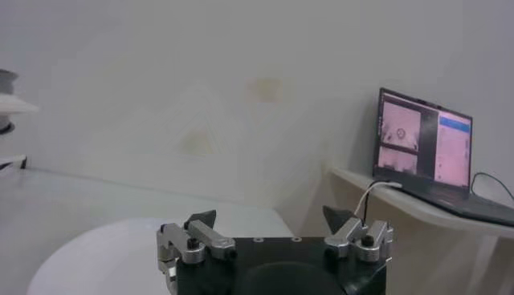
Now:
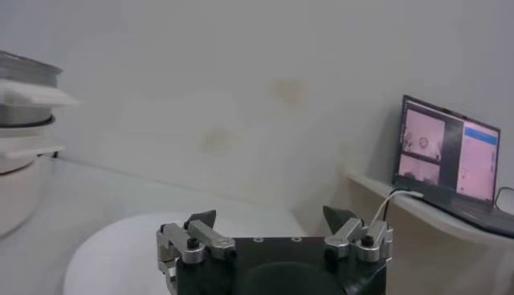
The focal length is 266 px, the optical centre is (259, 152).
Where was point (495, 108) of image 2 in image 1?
[467, 97]
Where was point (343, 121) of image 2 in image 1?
[322, 116]
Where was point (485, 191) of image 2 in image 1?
[461, 178]
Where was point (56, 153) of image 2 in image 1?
[24, 163]
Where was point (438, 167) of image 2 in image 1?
[415, 157]
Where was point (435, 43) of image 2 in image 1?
[407, 36]
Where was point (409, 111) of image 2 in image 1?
[385, 104]
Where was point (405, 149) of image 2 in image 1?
[383, 141]
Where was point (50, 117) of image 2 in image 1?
[9, 125]
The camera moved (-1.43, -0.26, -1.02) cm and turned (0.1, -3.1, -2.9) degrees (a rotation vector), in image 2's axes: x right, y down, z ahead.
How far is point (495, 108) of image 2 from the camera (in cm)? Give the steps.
Same point in image 1: (467, 97)
Lens distortion: small
Without the rotation = (467, 97) rotated by (-0.1, 3.1, 2.9) degrees = (494, 106)
Parallax in y = 106 - 108 = -2 px, too small to triangulate
Depth by eye ≈ 83.2 cm
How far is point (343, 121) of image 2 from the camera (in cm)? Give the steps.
Same point in image 1: (322, 116)
Lens distortion: small
Without the rotation = (322, 116) rotated by (-0.1, 3.1, 2.9) degrees = (339, 120)
Parallax in x = 339 - 343 = -4 px, too small to triangulate
Depth by eye ≈ 74.5 cm
